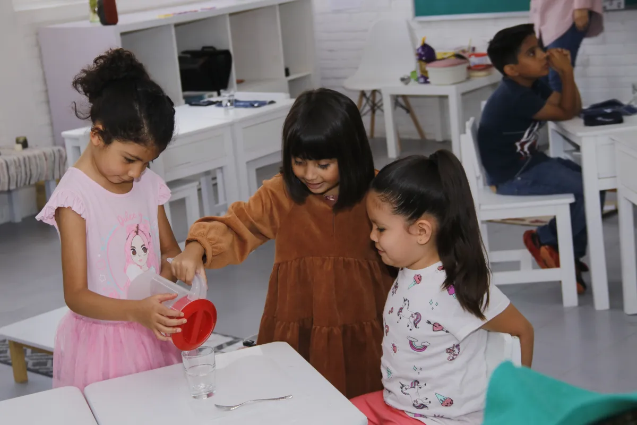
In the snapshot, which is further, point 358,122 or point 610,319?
point 610,319

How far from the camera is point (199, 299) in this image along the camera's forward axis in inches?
53.1

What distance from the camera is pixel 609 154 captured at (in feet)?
9.84

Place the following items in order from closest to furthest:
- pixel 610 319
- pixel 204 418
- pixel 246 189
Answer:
pixel 204 418 → pixel 610 319 → pixel 246 189

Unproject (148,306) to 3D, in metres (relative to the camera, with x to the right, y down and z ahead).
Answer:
(-0.30, 0.17, 1.41)

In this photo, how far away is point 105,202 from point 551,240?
2.22 meters

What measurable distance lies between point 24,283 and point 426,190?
3.00 metres

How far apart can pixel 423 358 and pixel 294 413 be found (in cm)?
38

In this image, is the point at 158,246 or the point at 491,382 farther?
the point at 158,246

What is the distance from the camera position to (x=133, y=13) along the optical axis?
6.09 meters

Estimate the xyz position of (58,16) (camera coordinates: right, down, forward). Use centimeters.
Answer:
(-176, -132, 539)

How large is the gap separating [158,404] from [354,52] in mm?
5762

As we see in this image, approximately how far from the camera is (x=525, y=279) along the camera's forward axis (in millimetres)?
3232

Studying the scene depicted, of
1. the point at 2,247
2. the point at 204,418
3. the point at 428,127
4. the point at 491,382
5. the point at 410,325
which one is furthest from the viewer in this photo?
the point at 428,127

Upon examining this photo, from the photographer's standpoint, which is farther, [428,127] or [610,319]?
[428,127]

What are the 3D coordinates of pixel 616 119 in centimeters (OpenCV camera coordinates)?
(114, -36, 306)

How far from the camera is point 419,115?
658 centimetres

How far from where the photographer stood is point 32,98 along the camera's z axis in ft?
17.0

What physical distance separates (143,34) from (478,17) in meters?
2.45

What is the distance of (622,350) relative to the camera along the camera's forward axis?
276cm

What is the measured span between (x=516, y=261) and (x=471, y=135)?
0.77 meters

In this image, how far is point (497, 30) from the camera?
5.95 metres

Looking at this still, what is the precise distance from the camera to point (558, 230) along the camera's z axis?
3139 mm
